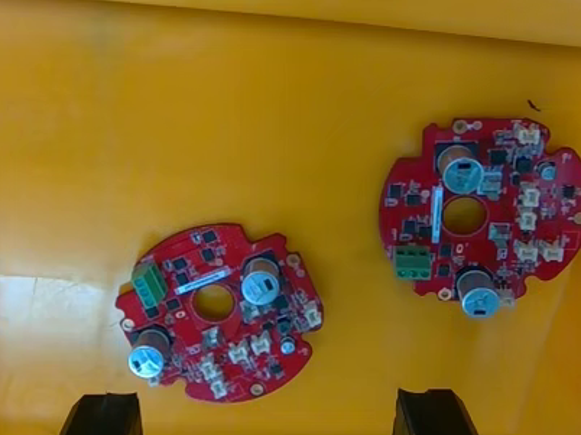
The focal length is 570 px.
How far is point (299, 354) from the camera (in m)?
0.265
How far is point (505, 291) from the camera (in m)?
0.260
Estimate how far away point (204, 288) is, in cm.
26.2
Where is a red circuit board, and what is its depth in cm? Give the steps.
Location: (203, 353)
Edges: (168, 339), (307, 274)
Span in the image = √((307 - 168)² + (339 - 274)²) = 153 px
Real span ≈ 7.2 cm
Distance from the camera = focal length × real span / span in the image = 570 × 7.2 / 153 = 26.8 cm
